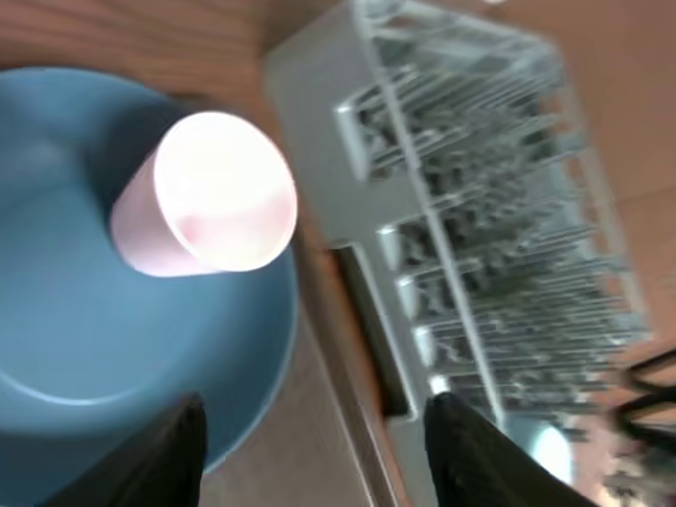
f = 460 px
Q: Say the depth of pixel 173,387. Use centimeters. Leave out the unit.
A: 25.6
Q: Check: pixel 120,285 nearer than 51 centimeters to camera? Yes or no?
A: yes
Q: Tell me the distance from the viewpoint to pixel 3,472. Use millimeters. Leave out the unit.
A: 178
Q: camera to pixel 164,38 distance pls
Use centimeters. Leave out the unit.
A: 31.7
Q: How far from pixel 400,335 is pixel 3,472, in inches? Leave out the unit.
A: 10.1
